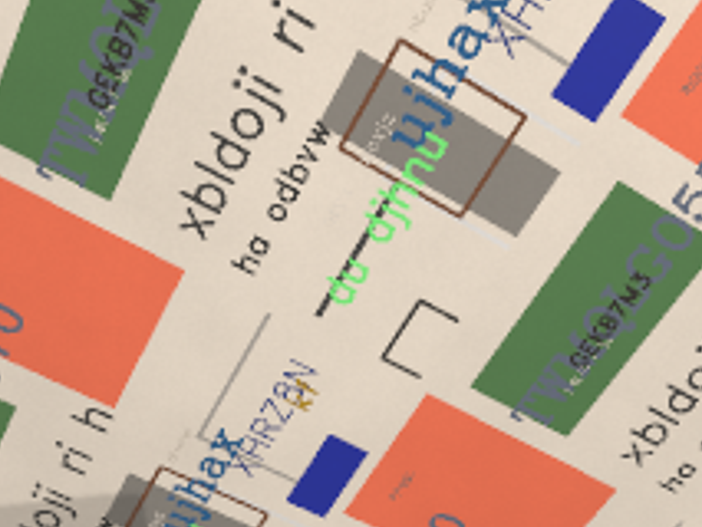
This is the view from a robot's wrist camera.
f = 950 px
Q1. how far away is the spot at pixel (74, 423) from the camera in this shot
Use a full sentence.
A1. The spot at pixel (74, 423) has a depth from the camera of 18.2 centimeters.

Q2. The spot at pixel (252, 133) or the spot at pixel (407, 466): which one is farther away from the camera? Use a full sentence.
A2. Looking at the spot at pixel (252, 133) and the spot at pixel (407, 466), the one further back is the spot at pixel (407, 466).

Q3. How far away does the spot at pixel (37, 166) sit from the point where this was shot? Use a full sentence.
A3. The spot at pixel (37, 166) has a depth from the camera of 16.2 centimeters.

